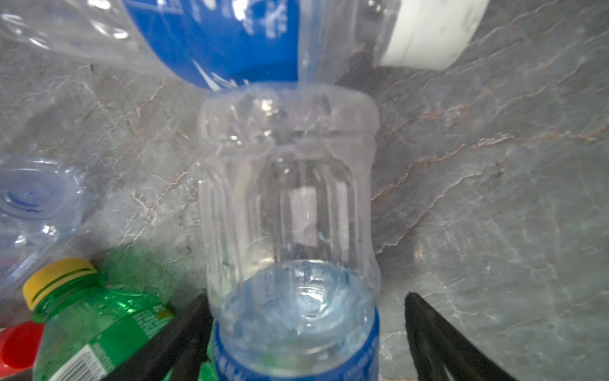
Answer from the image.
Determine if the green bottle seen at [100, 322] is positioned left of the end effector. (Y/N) Y
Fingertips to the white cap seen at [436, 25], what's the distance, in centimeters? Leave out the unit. 10.3
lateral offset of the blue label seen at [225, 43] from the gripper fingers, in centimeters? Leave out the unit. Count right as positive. -2.0
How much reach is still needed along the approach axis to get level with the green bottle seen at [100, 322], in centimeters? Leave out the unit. 0.9
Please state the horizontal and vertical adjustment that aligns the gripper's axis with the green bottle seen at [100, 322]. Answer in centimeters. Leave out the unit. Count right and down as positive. -10.7, 2.3
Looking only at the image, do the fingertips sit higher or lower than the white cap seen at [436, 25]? lower
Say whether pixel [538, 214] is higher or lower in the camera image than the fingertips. higher
